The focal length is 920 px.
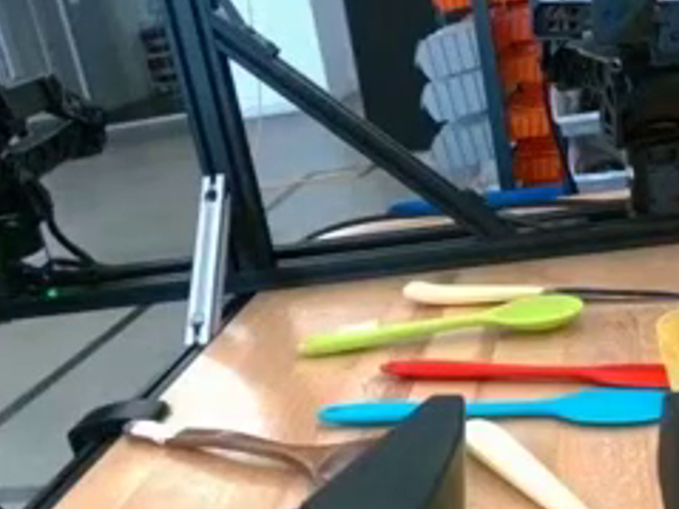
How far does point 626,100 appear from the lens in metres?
0.682

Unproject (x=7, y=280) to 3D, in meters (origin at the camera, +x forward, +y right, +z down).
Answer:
(0.886, -0.297, 0.024)

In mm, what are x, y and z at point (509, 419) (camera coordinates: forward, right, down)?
(508, 96, 92)

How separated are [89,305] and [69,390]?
2.295 meters

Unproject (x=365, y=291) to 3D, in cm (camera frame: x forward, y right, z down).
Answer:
(77.2, 2.3, 3.1)

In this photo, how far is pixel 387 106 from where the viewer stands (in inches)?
156.41

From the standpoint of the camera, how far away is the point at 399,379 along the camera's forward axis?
0.591 metres

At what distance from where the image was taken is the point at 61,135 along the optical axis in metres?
0.838

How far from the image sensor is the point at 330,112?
2.517ft

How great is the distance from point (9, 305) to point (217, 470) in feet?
1.427

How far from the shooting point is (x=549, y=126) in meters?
2.655

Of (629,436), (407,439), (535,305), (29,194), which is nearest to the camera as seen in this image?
(407,439)

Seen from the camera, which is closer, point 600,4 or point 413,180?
point 600,4

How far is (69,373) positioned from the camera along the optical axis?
3.185 meters

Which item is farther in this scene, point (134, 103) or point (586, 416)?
point (134, 103)

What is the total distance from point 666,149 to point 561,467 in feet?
1.158

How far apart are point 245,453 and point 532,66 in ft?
7.504

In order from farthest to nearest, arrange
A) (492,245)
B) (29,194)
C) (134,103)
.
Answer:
(134,103), (29,194), (492,245)

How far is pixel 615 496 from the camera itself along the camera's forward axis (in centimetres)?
41.3

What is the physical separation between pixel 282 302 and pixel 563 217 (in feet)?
0.815

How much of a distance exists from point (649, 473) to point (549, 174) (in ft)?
7.820

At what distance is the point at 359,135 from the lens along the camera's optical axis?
0.767 m

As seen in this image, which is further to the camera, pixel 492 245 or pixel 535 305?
pixel 492 245
